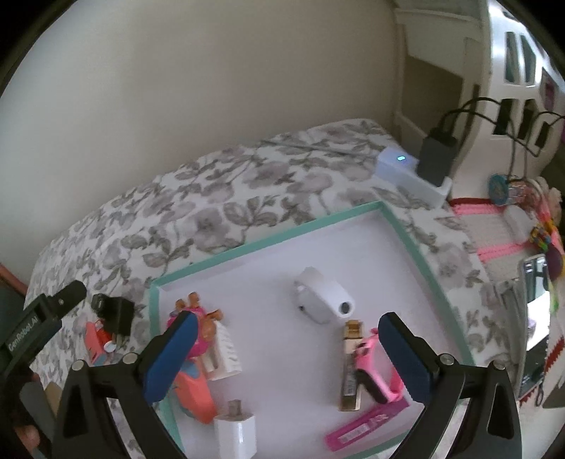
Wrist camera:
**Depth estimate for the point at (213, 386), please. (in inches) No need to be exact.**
About 7 in

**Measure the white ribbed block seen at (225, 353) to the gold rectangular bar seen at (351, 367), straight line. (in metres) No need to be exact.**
About 0.11 m

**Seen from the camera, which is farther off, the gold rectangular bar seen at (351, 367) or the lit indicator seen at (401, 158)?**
The lit indicator

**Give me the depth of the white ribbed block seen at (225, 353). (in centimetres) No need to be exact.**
About 18 cm

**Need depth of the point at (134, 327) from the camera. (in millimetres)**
About 230 mm

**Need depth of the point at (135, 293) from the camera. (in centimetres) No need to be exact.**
About 26 cm

